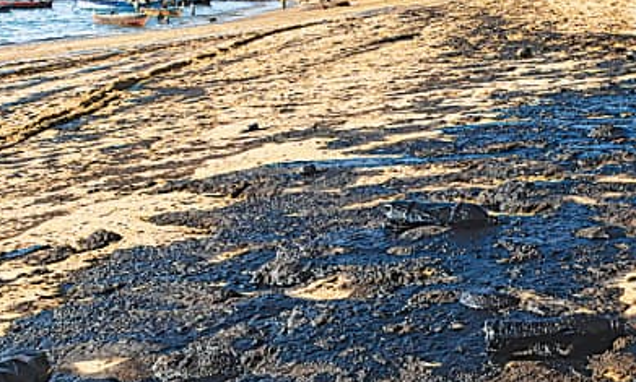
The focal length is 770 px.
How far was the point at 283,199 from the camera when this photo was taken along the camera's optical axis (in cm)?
725

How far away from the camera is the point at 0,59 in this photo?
25978 millimetres

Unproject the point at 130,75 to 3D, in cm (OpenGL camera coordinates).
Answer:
(-413, 258, -1791)

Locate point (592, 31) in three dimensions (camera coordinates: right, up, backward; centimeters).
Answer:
(622, 362, -1691)

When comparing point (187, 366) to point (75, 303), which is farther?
point (75, 303)

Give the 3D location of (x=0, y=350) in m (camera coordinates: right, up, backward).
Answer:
(-1.86, -0.95, -4.80)

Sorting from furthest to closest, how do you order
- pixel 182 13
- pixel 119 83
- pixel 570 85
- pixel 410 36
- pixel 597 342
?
pixel 182 13, pixel 410 36, pixel 119 83, pixel 570 85, pixel 597 342

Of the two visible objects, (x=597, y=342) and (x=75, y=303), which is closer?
(x=597, y=342)

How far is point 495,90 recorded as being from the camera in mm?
11680

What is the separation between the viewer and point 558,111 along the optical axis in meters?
9.82

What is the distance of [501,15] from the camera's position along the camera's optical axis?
22.4 meters

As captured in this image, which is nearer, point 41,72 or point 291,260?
point 291,260

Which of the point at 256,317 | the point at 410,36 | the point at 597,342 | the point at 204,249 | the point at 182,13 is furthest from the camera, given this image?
the point at 182,13

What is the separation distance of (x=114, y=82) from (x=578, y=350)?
47.1 ft

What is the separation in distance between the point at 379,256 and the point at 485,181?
2.01 metres

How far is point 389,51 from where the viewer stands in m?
17.3

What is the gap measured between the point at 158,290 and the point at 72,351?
87 cm

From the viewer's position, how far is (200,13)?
47.3 m

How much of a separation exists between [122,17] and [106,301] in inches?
1408

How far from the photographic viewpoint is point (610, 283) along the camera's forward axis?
4748 mm

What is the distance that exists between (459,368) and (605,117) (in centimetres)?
629

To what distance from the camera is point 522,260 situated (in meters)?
5.28

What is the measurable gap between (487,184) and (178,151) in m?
4.20
